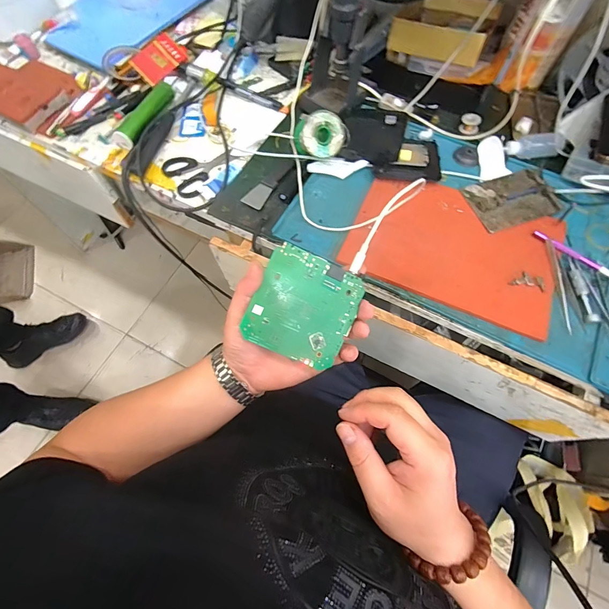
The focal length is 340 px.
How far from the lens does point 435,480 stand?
0.252 meters

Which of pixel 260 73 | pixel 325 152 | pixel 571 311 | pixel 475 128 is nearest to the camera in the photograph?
pixel 571 311

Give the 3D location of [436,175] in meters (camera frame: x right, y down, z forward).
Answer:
(0.205, -0.201, 0.527)

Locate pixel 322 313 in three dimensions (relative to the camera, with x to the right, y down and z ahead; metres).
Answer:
(0.018, 0.009, 0.330)

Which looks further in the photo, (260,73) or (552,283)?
(260,73)

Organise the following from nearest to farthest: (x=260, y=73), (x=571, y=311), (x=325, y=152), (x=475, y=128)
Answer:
1. (x=571, y=311)
2. (x=325, y=152)
3. (x=475, y=128)
4. (x=260, y=73)

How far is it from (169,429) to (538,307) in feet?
1.555

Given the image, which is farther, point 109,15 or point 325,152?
point 109,15

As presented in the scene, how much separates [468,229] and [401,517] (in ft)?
1.291

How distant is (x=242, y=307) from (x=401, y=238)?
0.276 metres

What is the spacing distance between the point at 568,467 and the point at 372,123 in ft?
3.447

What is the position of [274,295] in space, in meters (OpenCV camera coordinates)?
(-0.028, -0.009, 0.321)

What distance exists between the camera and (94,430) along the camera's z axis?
370 mm

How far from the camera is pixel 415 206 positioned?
1.659 ft

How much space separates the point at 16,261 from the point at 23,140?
1.046m

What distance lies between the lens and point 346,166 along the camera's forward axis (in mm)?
545

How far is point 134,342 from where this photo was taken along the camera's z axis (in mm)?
1289

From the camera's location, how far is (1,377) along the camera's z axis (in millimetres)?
1157

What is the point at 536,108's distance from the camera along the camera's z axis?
62.3 centimetres

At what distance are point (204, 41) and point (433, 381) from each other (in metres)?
0.826

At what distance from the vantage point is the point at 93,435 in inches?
14.46

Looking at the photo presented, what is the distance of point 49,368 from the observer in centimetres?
123.7

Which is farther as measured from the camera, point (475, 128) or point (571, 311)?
point (475, 128)
